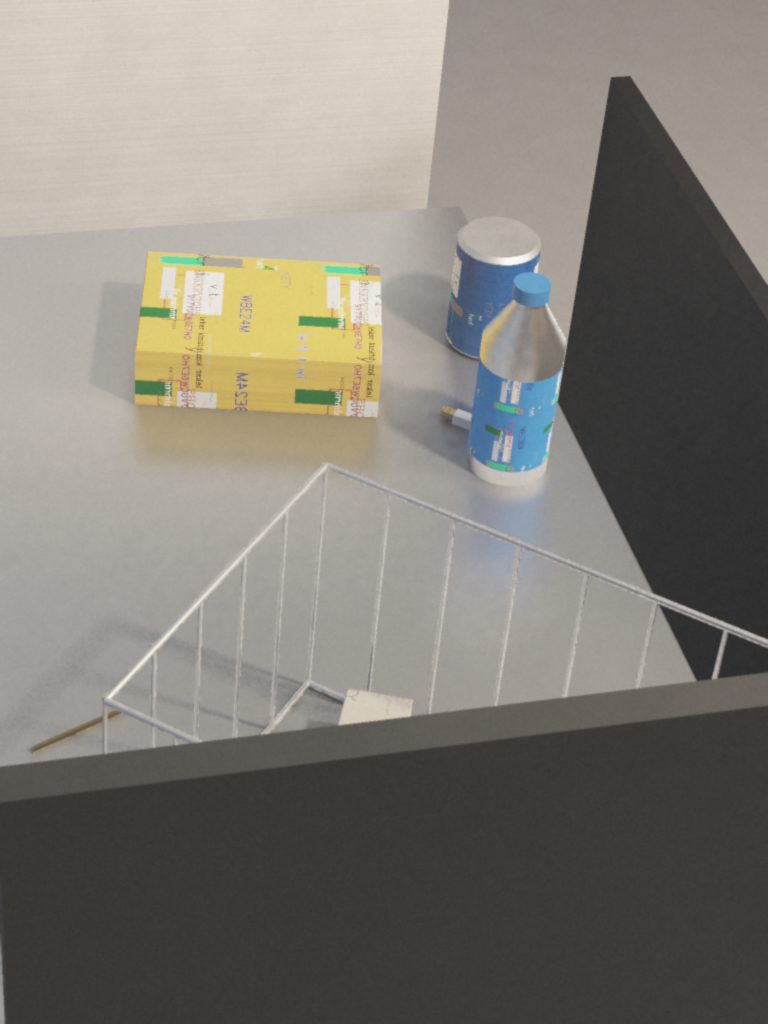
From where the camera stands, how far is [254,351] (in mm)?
1854

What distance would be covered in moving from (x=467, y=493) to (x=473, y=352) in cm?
18.8

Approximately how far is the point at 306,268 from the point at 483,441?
0.849 ft

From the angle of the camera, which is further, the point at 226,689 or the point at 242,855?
the point at 226,689

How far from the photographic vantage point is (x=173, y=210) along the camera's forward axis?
2.252 m

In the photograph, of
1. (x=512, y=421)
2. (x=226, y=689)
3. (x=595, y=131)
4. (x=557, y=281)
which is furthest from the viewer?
(x=595, y=131)

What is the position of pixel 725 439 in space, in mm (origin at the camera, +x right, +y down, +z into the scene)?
(301, -64, 1937)

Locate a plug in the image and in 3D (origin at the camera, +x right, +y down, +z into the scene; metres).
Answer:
[457, 417], at (0.063, -0.081, 1.887)

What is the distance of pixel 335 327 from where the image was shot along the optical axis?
189.0 cm

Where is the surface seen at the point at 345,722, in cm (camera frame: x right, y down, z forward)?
(-2.7, 14.8, 154.8)

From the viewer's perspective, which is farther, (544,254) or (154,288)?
(544,254)

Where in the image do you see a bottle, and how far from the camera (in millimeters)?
[517, 387], 1770 millimeters

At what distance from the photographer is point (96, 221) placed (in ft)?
7.341

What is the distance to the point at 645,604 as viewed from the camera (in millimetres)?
1736

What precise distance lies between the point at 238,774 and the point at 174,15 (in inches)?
52.38

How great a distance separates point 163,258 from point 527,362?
0.381 m

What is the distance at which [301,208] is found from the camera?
7.508 ft

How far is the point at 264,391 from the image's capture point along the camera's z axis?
1.872 metres

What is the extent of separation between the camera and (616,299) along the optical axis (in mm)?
2170
